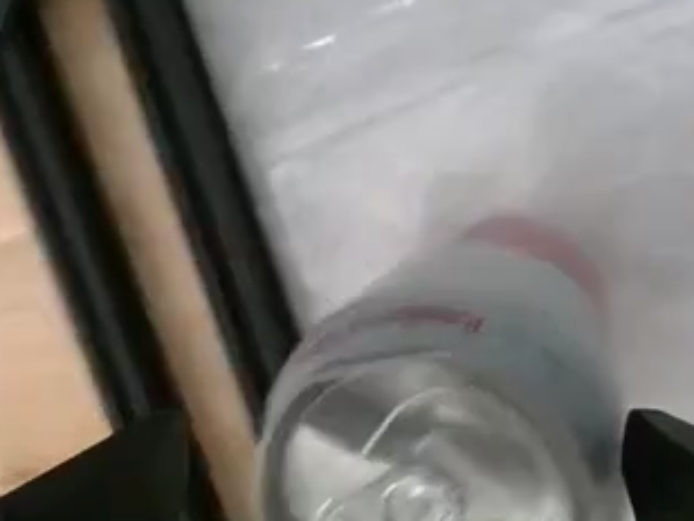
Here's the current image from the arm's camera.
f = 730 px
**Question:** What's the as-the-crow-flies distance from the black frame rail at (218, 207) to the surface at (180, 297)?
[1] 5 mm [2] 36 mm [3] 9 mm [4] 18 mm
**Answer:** 2

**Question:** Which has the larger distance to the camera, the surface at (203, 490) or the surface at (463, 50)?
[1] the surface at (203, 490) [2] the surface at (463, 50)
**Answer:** 1

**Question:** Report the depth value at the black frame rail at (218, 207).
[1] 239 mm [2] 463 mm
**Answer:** 1

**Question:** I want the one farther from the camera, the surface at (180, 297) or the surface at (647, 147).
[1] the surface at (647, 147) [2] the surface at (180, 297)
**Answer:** 2

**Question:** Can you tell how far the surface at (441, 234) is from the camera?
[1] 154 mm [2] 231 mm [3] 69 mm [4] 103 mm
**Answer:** 2

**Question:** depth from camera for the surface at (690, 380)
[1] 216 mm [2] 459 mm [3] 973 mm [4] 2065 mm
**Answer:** 1

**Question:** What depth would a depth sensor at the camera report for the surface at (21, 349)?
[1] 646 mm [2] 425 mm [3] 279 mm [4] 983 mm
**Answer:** 3

